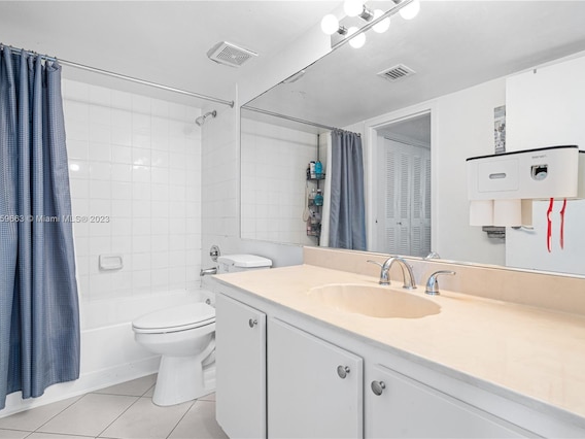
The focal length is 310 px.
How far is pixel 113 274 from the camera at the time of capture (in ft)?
8.64

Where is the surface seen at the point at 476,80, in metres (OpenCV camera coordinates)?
(0.63, -0.47, 1.03)

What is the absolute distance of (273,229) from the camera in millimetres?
2100

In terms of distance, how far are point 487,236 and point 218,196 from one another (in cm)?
217

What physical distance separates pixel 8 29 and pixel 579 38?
260 cm

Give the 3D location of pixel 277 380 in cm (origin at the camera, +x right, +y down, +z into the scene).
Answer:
(-5, 53, 103)

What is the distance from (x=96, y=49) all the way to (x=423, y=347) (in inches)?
94.6

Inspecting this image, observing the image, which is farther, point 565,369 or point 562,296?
point 562,296

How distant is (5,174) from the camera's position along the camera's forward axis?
5.52ft

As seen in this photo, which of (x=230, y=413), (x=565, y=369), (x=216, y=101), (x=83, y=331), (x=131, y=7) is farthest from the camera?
(x=216, y=101)

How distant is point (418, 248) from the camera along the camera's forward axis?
1.21 meters

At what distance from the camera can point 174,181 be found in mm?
2931

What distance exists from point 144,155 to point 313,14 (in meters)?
1.89

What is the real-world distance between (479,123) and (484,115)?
26mm

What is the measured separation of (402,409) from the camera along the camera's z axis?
2.13ft

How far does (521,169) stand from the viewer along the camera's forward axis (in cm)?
90

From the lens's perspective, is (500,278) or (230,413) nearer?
(500,278)

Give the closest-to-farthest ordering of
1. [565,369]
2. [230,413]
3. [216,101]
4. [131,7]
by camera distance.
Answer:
1. [565,369]
2. [230,413]
3. [131,7]
4. [216,101]

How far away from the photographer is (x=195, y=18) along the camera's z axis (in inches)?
65.1

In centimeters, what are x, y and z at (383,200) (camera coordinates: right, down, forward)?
(41, -8, 136)

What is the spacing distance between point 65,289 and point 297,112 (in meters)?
1.71

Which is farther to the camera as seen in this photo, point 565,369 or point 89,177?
point 89,177

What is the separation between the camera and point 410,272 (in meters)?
1.13
